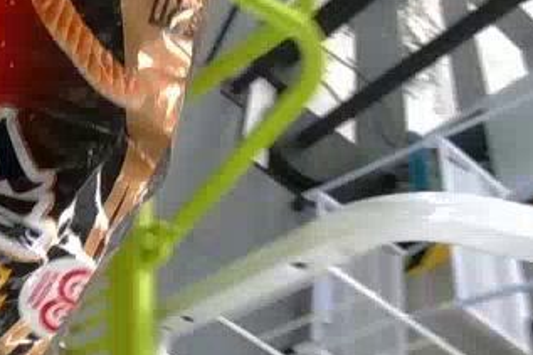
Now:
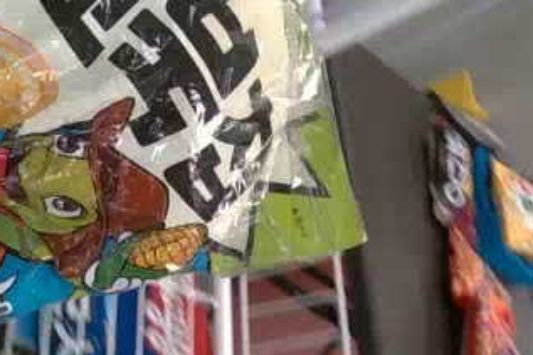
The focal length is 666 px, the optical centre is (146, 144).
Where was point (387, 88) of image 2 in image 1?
out of view
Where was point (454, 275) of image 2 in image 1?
out of view
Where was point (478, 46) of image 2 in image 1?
out of view
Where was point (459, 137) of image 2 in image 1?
out of view
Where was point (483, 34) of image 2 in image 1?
out of view
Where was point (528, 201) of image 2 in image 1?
out of view
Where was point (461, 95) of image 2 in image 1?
out of view
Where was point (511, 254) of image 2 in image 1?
out of view
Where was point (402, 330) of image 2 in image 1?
out of view
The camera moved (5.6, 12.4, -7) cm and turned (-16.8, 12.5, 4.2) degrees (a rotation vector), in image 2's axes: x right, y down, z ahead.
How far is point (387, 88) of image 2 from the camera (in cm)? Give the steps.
In image 1: out of view, so can't triangulate
Depth by eye ≈ 134.3 cm
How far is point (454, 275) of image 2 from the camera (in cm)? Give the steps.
In image 1: out of view, so can't triangulate
Depth by eye ≈ 116.2 cm
